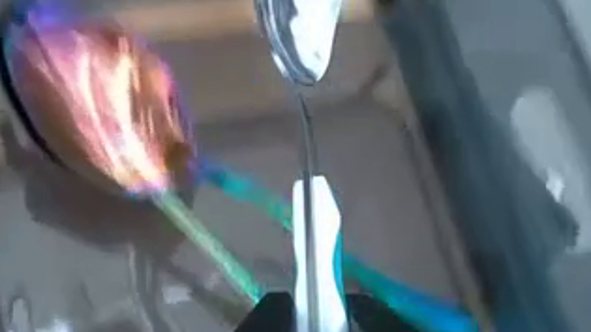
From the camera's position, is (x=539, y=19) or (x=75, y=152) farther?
(x=539, y=19)

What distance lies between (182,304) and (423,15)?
0.15 meters

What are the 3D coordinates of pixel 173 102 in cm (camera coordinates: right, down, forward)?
(-3.7, -1.9, 18.4)

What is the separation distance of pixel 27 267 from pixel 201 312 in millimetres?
62

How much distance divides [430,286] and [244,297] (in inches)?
3.04

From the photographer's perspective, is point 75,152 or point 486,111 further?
point 486,111

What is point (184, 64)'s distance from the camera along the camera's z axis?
0.794ft

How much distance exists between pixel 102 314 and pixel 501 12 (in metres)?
0.17

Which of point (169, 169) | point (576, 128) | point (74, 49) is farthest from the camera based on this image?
point (576, 128)

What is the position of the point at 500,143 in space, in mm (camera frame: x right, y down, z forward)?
(73, -8, 225)

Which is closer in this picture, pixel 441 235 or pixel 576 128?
pixel 576 128

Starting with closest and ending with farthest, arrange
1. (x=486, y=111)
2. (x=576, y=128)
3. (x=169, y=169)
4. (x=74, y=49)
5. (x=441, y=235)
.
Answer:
(x=74, y=49) < (x=169, y=169) < (x=576, y=128) < (x=486, y=111) < (x=441, y=235)

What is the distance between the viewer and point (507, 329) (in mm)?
234

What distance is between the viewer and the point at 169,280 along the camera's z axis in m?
0.21

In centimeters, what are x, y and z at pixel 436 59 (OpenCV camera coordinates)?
(5.6, -4.2, 25.2)

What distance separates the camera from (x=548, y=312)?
21.4cm

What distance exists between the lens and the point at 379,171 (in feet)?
0.84

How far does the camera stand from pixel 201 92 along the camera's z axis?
240mm

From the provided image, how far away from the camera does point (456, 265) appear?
0.25m

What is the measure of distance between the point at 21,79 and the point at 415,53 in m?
0.17

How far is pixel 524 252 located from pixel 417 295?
4.3 cm

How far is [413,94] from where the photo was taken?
265 millimetres

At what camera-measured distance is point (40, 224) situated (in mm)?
203
